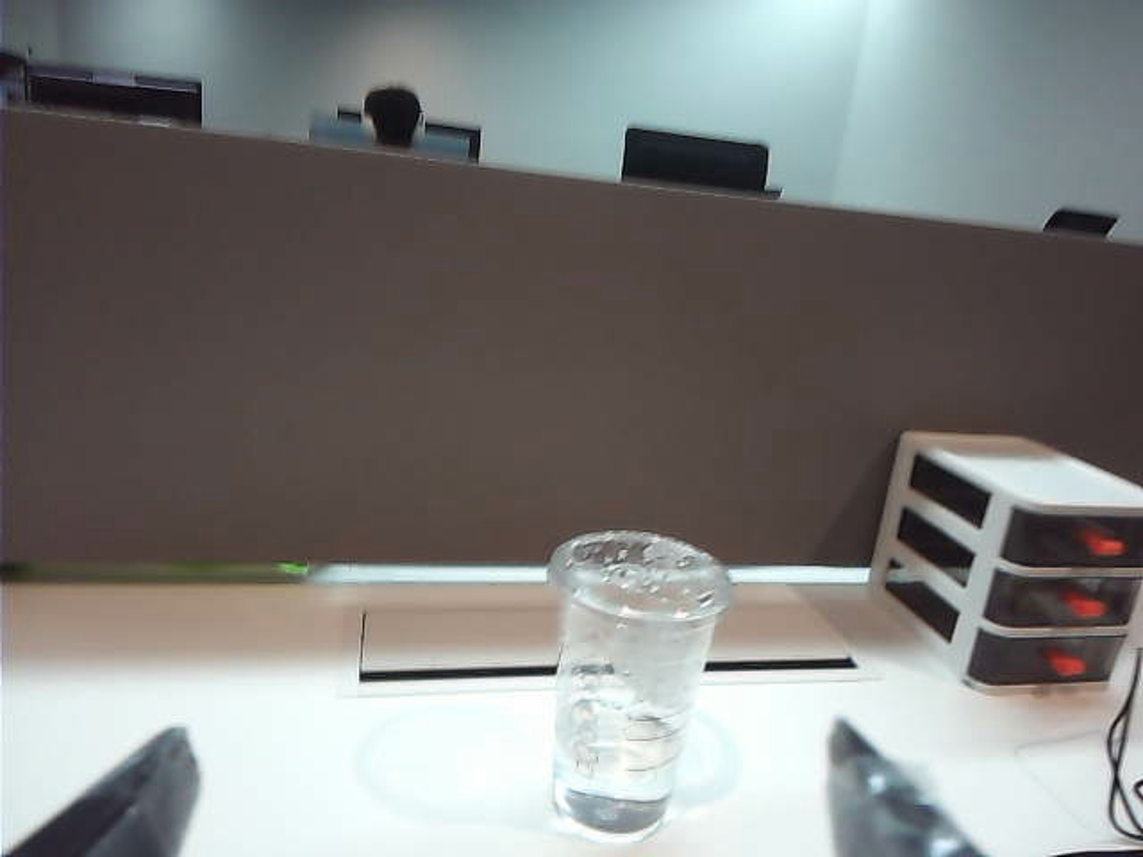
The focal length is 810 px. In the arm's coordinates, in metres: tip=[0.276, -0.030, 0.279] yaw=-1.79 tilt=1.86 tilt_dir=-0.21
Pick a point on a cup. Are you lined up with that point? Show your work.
Cup: pixel (634, 688)
Spot straight below the gripper: below the picture
Error right in the picture ≈ 0.047 m
Error up in the picture ≈ 0.279 m
Picture right, in the arm's axes = (cos(yaw), sin(yaw)) = (cos(-1.79), sin(-1.79)) = (-0.217, -0.976)
Picture up, in the arm's axes = (-sin(yaw), cos(yaw)) = (0.976, -0.217)
Move = error right × picture right + error up × picture up = 0.047 × (-0.217, -0.976) + 0.279 × (0.976, -0.217) = (0.262, -0.106) m
Goal = tip + move = (0.276, -0.030) + (0.262, -0.106) = (0.538, -0.136) m
Distance to move = √(0.262² + (-0.106)²) = 0.283 m
Lined up (within 0.02 m)? 0.283 ≥ 0.02, so no
